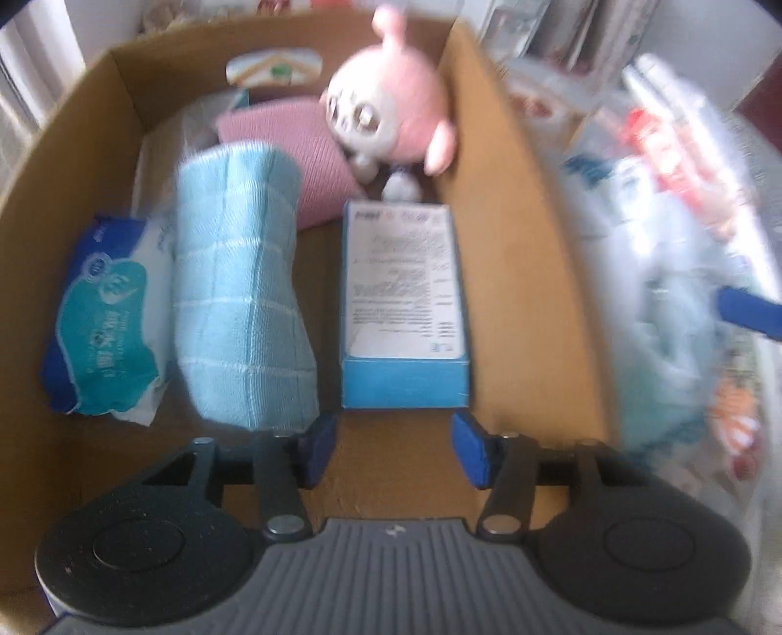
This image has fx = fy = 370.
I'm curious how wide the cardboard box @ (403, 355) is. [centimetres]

7.0 cm

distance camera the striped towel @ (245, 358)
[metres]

0.132 m

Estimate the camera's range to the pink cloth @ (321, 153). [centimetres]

21.7 cm

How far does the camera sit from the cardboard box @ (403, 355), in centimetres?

19.8 cm

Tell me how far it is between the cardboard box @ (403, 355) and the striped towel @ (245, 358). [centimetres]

9.0 cm

